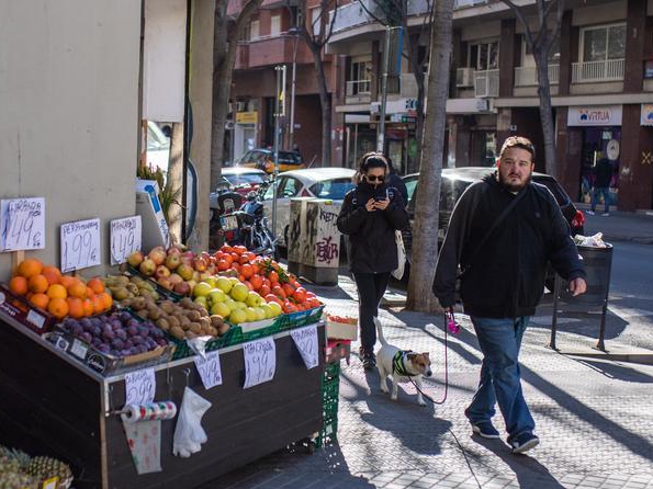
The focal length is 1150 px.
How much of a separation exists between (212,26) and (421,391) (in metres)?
3.85

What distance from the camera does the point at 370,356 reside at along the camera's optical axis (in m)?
9.77

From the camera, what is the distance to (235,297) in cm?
705

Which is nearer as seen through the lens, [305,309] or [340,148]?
[305,309]

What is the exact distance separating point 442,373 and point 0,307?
16.6 feet

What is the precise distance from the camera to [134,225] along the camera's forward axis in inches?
282

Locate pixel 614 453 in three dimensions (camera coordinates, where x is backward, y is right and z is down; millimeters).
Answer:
(-7537, 1879, 1368)

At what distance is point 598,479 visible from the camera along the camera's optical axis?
696cm

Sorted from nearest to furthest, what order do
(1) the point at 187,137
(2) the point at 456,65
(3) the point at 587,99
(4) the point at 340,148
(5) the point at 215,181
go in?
(1) the point at 187,137 < (5) the point at 215,181 < (3) the point at 587,99 < (2) the point at 456,65 < (4) the point at 340,148

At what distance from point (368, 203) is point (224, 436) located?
3.50 m

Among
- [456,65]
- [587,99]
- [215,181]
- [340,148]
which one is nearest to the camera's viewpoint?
[215,181]

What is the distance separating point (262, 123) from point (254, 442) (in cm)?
5646

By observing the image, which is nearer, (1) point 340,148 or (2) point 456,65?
(2) point 456,65

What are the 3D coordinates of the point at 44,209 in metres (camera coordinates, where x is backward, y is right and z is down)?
(-6.20, -1.53, -0.19)

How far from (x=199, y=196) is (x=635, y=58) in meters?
27.6

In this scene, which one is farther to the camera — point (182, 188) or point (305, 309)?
point (182, 188)

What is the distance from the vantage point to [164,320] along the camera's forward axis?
613 centimetres

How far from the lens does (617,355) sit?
11137mm

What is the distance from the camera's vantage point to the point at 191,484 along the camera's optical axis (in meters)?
5.95

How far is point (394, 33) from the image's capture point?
1494 cm

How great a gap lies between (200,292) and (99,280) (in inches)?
28.1

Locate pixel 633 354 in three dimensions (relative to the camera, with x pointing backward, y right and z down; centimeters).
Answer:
(-1124, 299, 107)

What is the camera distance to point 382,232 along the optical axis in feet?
30.9
